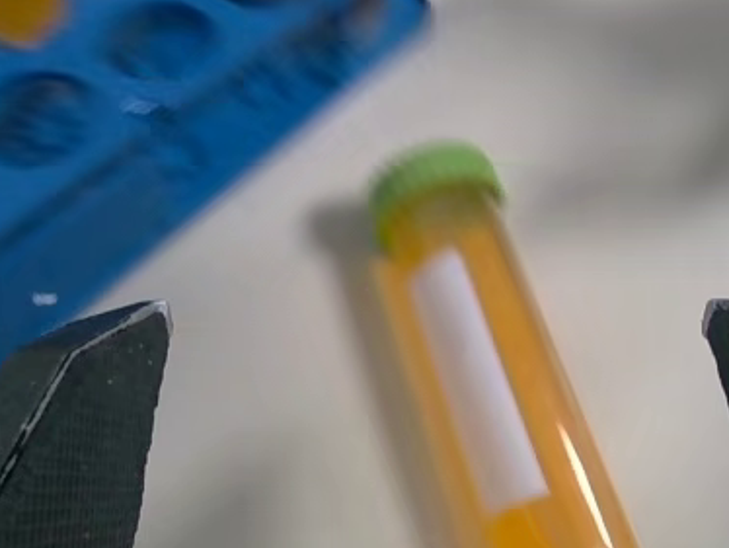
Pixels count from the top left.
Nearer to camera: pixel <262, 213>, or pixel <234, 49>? Pixel <234, 49> is closest.
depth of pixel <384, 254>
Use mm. The depth is 204 mm.
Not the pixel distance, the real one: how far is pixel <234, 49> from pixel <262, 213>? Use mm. Close to 49 mm.
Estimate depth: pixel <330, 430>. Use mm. Depth: 187 mm.
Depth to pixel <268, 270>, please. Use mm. It's 210 mm away.
